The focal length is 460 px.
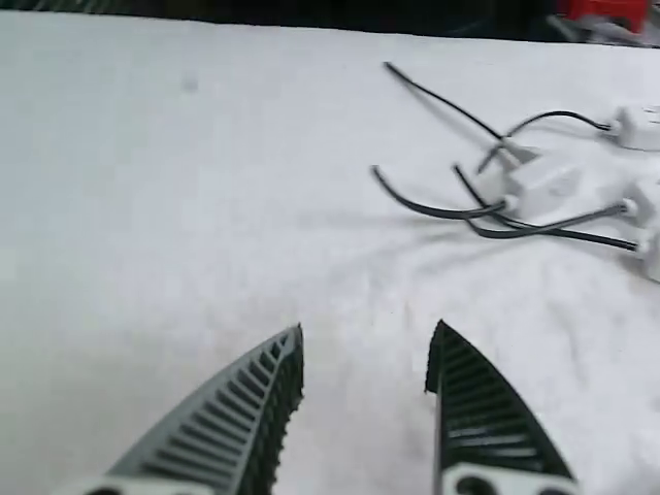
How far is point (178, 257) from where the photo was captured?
0.28 m

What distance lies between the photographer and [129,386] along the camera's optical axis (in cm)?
23.6

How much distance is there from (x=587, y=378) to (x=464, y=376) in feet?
0.58

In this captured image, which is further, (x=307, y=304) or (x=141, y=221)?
(x=141, y=221)

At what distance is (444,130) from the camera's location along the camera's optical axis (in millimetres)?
347

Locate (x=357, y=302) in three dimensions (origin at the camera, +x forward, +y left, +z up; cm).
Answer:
(26.4, -1.6, -3.1)

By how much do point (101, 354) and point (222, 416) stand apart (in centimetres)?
18.3

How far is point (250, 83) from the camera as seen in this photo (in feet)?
1.23

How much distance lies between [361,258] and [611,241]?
15.0cm

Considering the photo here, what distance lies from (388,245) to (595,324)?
0.402 feet

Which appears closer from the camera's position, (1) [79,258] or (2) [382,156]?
(1) [79,258]

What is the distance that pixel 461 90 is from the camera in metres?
0.38

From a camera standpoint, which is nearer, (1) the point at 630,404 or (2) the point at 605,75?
(1) the point at 630,404

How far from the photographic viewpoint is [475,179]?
319mm

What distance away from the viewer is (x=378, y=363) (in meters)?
0.24

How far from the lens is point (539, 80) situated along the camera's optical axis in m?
0.38

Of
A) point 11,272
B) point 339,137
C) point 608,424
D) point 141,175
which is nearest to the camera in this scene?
point 608,424

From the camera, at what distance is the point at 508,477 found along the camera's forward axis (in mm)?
73

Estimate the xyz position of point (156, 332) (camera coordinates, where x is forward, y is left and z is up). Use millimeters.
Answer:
(252, 94, -45)

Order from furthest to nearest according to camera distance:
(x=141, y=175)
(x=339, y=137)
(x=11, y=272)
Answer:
(x=339, y=137) → (x=141, y=175) → (x=11, y=272)

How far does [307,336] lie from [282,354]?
0.14 metres

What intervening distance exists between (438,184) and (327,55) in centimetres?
16.6

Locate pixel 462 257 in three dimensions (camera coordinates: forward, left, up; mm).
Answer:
(283, -80, -5)
